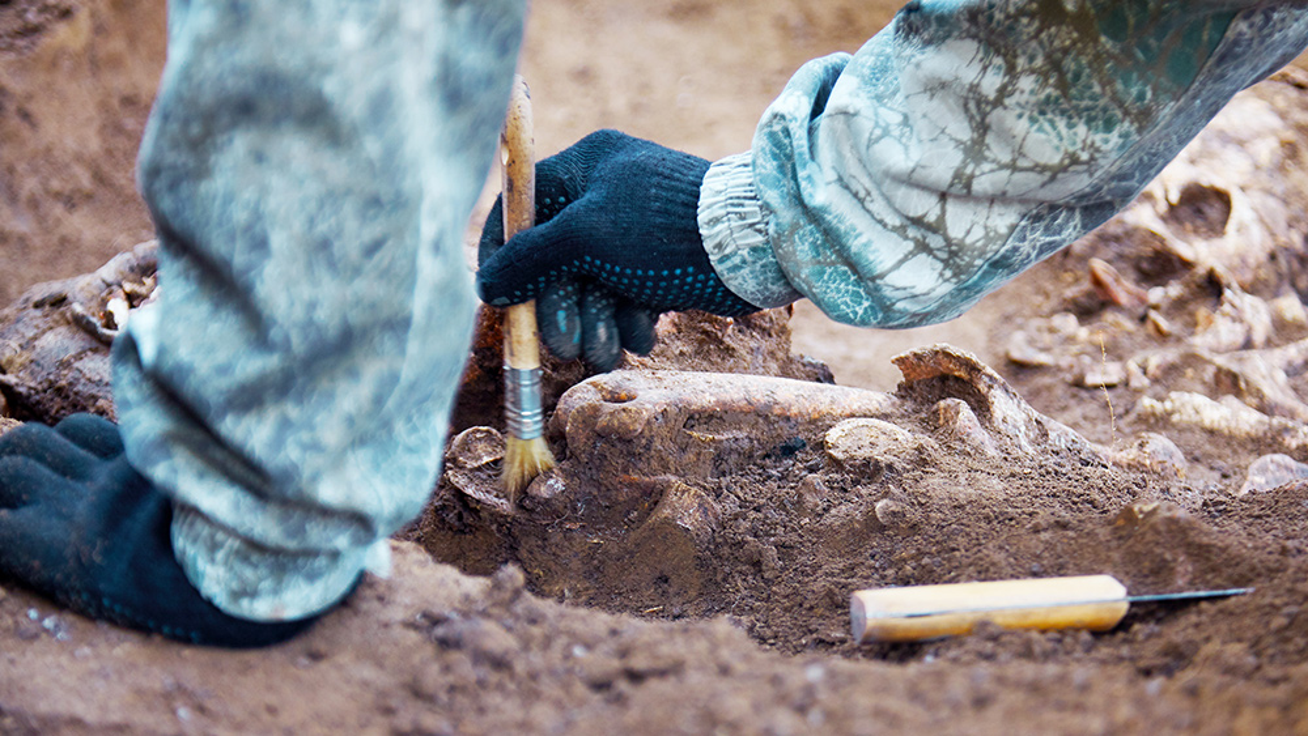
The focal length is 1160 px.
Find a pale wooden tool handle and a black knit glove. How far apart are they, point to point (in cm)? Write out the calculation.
Pale wooden tool handle: at (518, 220), depth ≈ 62.6 cm
Black knit glove: at (608, 249), depth ≈ 57.6 cm
Difference in the image plane ≈ 5.5 cm
Depth difference = 62.6 - 57.6 = 5.0 cm
Straight-line distance = √(difference in the image plane² + depth difference²) = √(5.5² + 5.0²) = 7.4 cm
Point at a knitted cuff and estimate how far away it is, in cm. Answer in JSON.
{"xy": [740, 234], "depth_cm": 56.4}
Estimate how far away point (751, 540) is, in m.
0.59
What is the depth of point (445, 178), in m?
0.40
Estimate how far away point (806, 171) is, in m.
0.55
